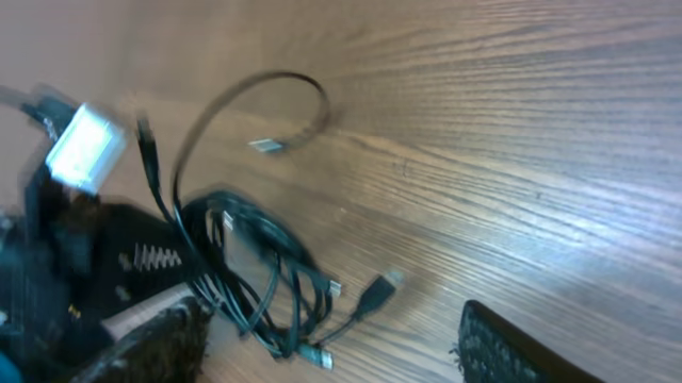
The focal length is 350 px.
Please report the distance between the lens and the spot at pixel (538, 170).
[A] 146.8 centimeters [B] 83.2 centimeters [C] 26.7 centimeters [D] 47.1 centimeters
[C] 26.7 centimeters
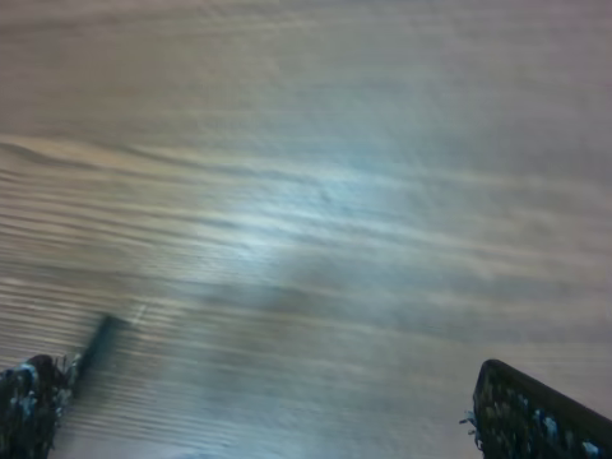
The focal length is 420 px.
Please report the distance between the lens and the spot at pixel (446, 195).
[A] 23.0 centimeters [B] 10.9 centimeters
[A] 23.0 centimeters
